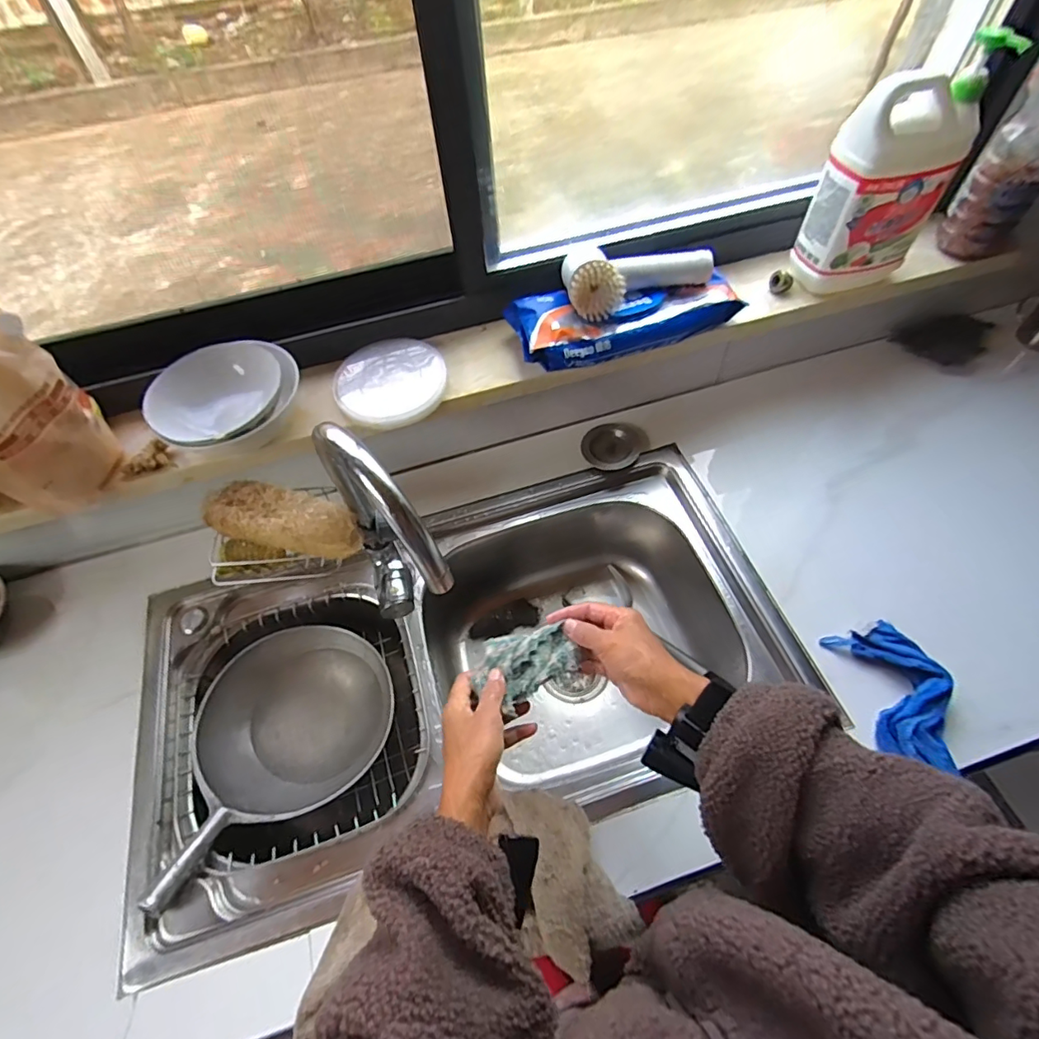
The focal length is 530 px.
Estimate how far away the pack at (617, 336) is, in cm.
71.9
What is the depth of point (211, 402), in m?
0.61
